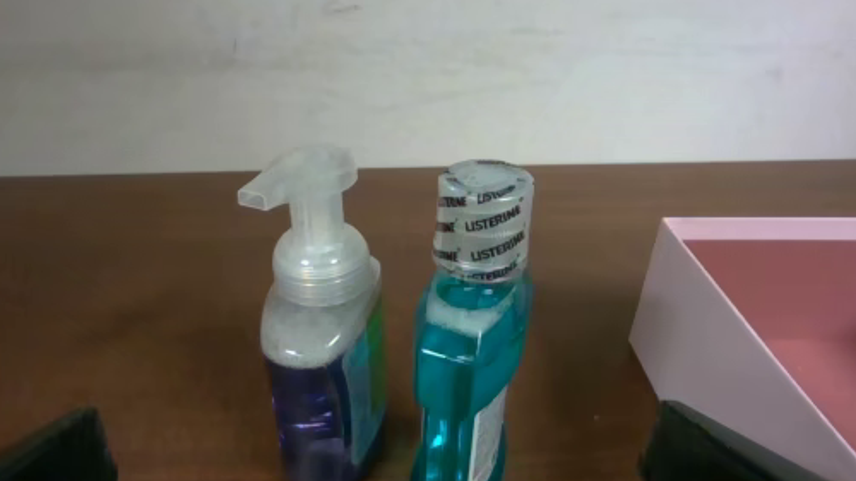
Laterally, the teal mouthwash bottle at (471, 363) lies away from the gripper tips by three centimetres to the right.
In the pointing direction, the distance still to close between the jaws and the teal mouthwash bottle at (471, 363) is seven centimetres.
